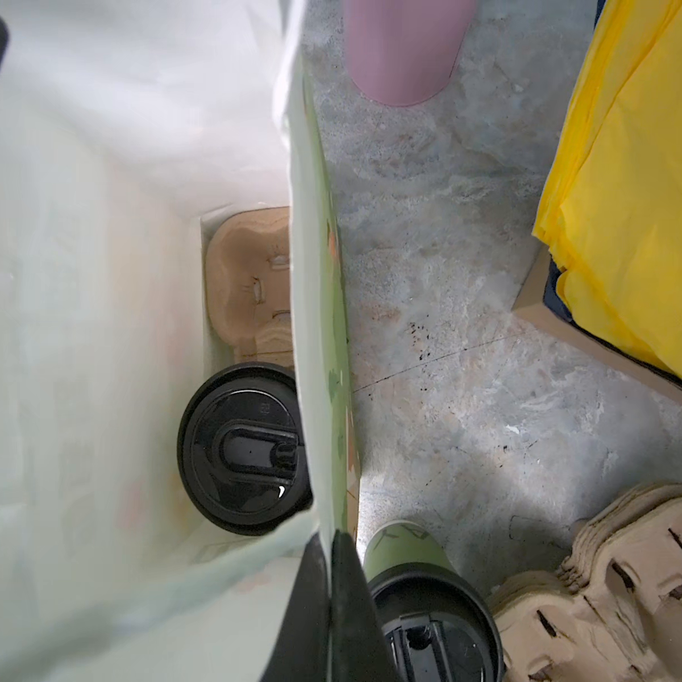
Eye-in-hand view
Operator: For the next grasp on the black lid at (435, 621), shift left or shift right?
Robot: The answer is right.
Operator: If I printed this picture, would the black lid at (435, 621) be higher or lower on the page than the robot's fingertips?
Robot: In the picture, the black lid at (435, 621) appears lower than the robot's fingertips.
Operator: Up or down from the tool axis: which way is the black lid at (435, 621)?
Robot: Move the gripper down.
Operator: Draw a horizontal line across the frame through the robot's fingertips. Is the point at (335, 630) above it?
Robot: No.
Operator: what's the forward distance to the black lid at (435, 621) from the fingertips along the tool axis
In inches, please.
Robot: Estimated 2.2 in.
